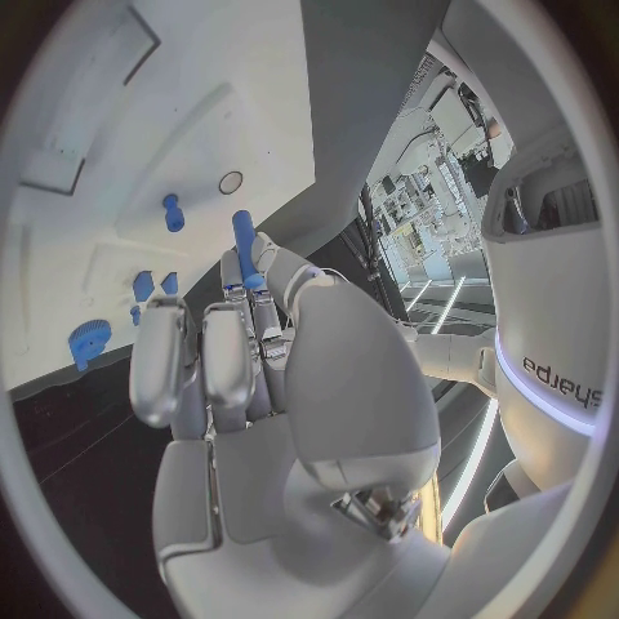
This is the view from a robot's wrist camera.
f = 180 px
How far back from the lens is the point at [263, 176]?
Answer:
148 mm
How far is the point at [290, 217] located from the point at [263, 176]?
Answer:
125 mm
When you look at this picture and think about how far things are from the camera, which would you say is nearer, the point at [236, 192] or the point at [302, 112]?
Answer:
the point at [302, 112]
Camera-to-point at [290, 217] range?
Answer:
270 mm
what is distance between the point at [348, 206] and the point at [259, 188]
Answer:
325 mm
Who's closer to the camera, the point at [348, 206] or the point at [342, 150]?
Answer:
the point at [342, 150]
